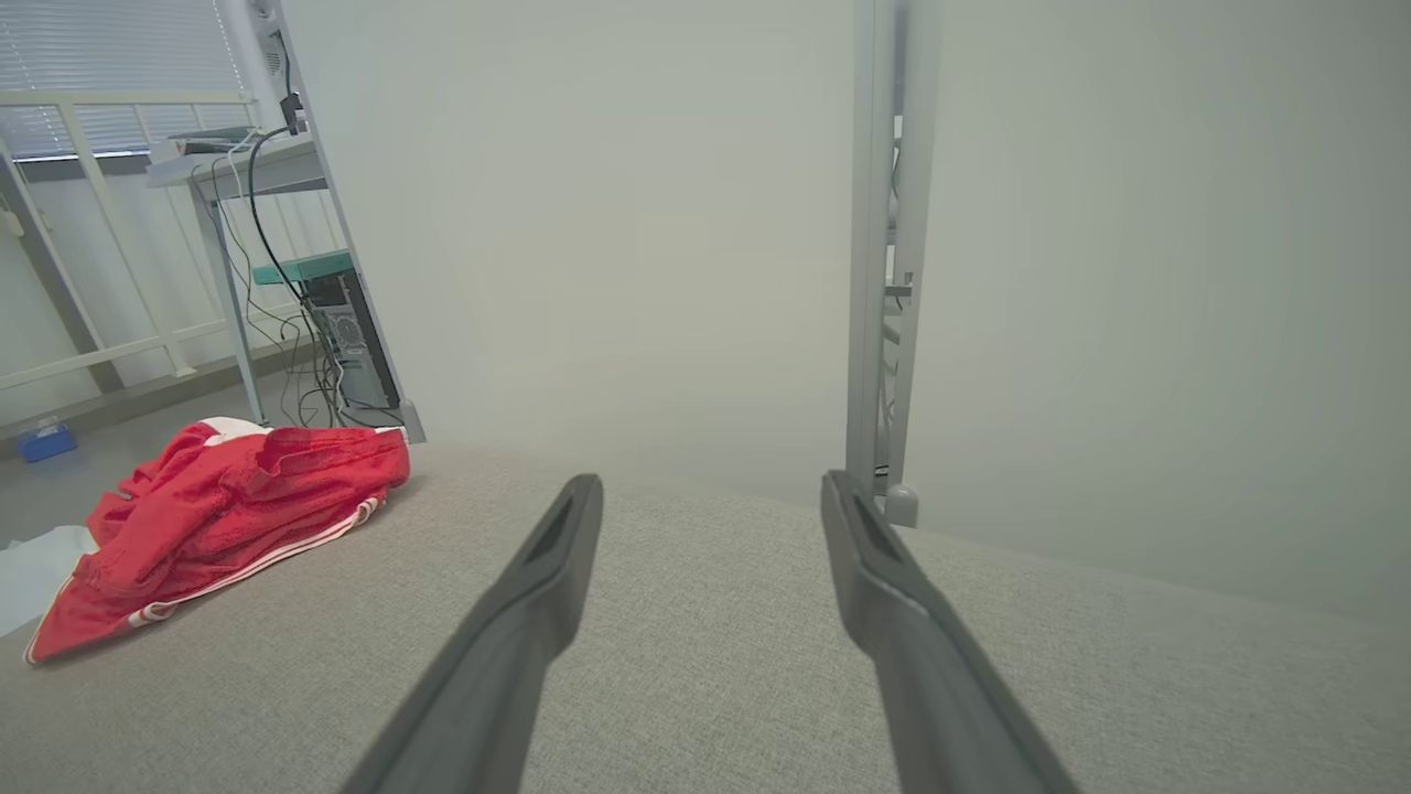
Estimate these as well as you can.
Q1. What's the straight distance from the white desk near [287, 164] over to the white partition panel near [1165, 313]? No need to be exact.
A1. 1532 mm

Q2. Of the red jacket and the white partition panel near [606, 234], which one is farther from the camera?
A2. the white partition panel

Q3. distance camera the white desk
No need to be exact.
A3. 1133 mm

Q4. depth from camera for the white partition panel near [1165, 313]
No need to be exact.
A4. 474 mm

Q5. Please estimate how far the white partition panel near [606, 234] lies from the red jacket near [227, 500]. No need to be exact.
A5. 512 mm

